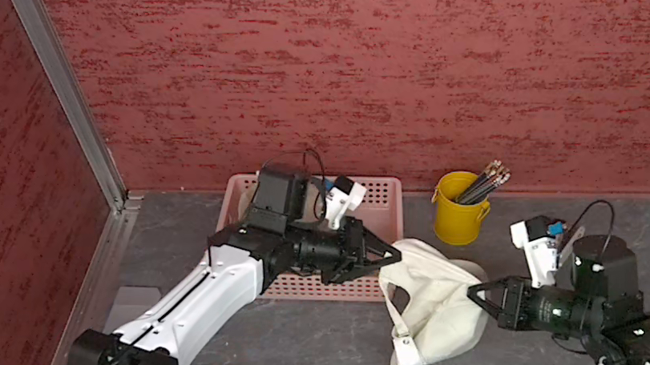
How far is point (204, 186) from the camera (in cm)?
126.1
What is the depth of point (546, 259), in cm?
73.4
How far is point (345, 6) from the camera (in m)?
0.94
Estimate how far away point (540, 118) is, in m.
1.12
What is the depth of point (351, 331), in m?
1.02
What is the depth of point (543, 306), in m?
0.71
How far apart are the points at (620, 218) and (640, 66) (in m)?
0.31
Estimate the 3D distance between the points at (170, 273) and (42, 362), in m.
0.26
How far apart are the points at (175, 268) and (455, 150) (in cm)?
60.1
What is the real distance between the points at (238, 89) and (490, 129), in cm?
48.9
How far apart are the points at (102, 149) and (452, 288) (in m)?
0.78
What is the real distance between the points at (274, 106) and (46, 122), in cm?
39.5
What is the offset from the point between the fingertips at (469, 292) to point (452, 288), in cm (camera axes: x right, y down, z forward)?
-2.1, -0.4, 1.8
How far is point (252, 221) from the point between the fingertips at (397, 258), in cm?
22.1
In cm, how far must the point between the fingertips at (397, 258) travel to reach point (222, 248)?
27.5
